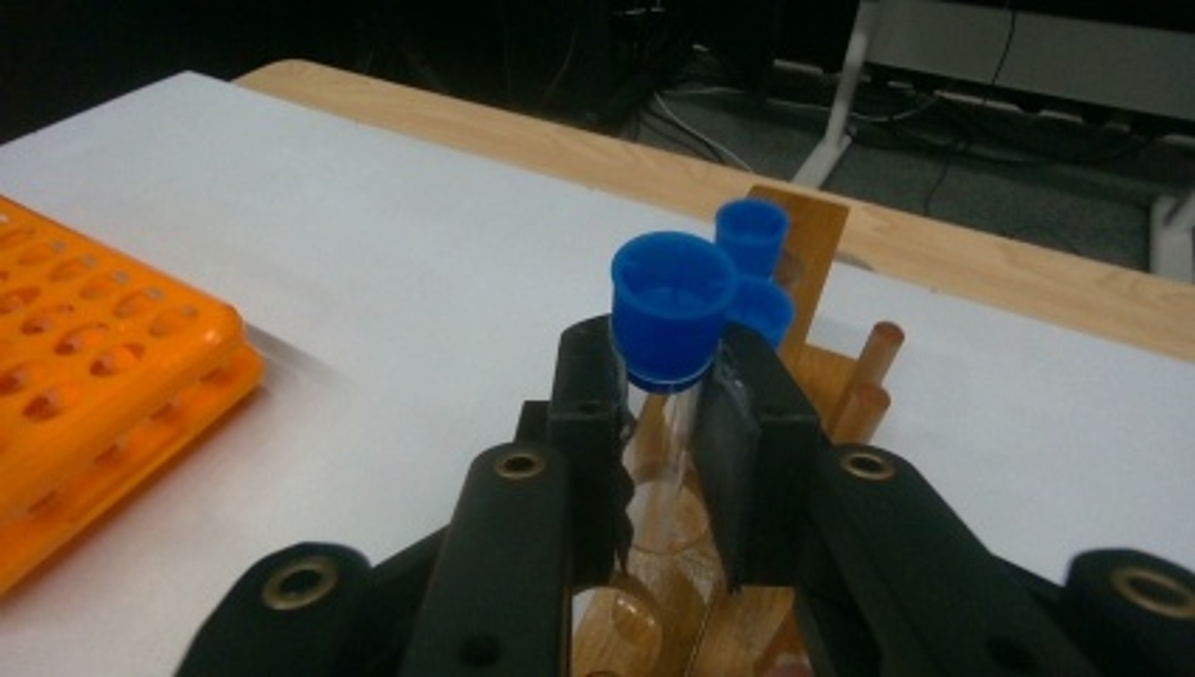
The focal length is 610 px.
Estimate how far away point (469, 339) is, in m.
0.29
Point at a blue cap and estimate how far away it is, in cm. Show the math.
Pixel: (675, 275)
Edge pixels: (675, 232), (675, 390)
Size in pixels = 390 - 232 = 158 px
Actual size ~ 2.0 cm
Distance from the camera = focal length * actual size / size in pixels = 610 * 2.0 / 158 = 7.7 cm
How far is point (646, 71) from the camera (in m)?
1.77
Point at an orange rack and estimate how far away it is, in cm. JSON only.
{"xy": [131, 362], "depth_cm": 22.8}
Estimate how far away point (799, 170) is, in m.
1.52
